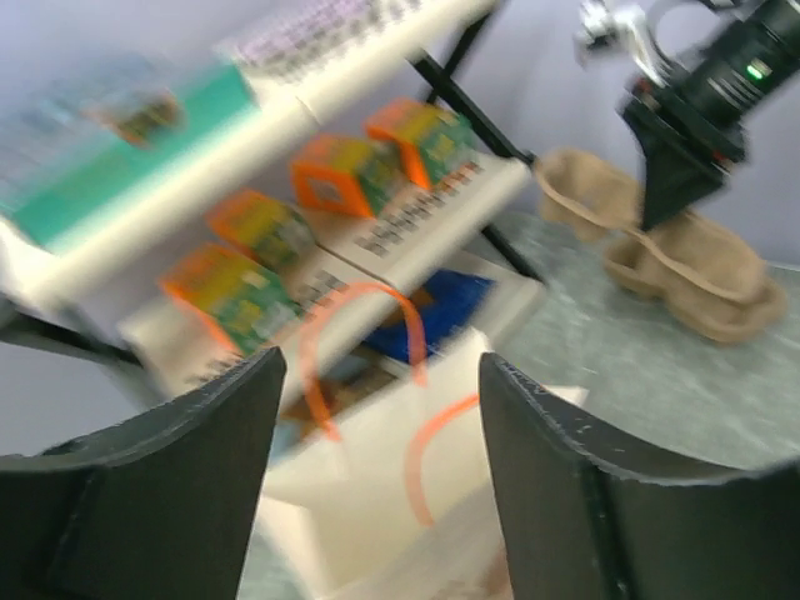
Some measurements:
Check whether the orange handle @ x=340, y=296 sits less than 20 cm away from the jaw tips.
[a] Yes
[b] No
b
